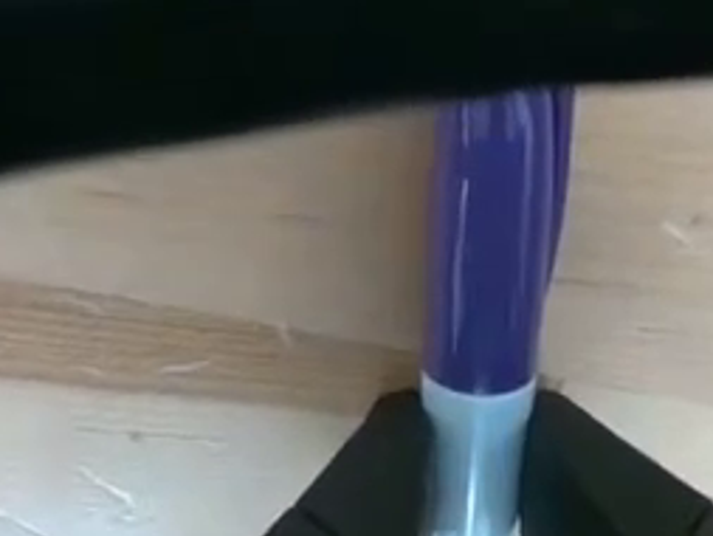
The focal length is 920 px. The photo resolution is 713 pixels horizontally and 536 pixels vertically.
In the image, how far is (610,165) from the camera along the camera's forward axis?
84mm

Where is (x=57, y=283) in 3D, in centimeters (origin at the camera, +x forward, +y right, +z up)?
(8.4, -2.7, -0.1)

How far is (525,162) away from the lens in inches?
3.25

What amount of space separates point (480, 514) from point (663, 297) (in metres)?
0.029

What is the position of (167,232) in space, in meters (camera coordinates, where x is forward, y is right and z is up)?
(0.085, -0.017, 0.003)

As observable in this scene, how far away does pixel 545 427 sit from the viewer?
9.2cm

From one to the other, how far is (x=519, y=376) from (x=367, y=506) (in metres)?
0.023

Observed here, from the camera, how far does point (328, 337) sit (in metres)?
0.090

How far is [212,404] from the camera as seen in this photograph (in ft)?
0.299

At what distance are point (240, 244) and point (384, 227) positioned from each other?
0.53 inches

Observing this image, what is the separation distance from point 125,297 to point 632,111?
50 millimetres

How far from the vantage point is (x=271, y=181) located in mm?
84

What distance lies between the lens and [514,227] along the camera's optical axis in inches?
3.30

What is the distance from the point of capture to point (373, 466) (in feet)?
0.272

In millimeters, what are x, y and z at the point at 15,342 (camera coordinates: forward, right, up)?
(86, -32, -7)

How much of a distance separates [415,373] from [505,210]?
0.019 metres

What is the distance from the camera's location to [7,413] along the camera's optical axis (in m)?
0.090
